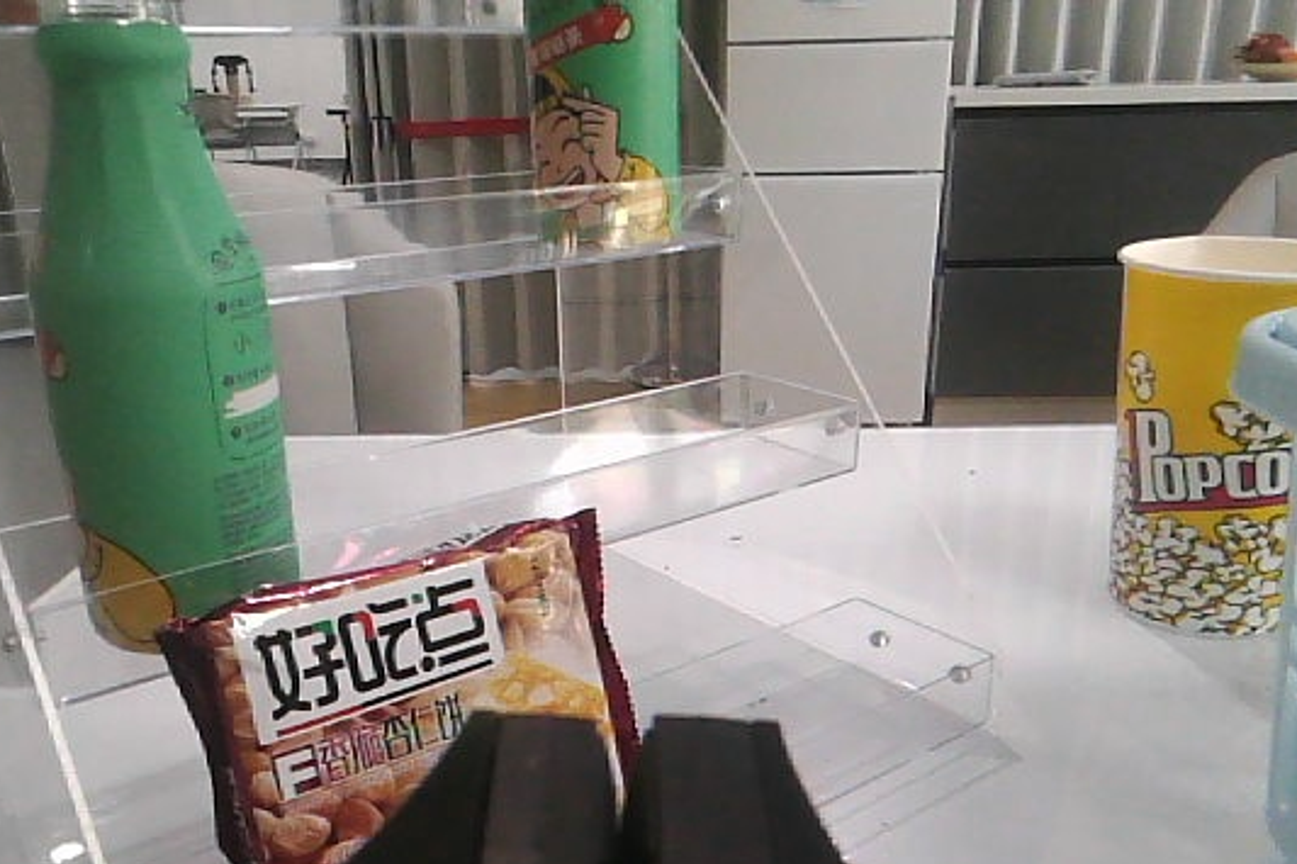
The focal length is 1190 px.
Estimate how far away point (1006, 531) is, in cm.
72.4
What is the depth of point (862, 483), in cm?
81.6
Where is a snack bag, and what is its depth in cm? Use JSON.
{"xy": [327, 692], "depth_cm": 34.1}
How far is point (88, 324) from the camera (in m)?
0.33
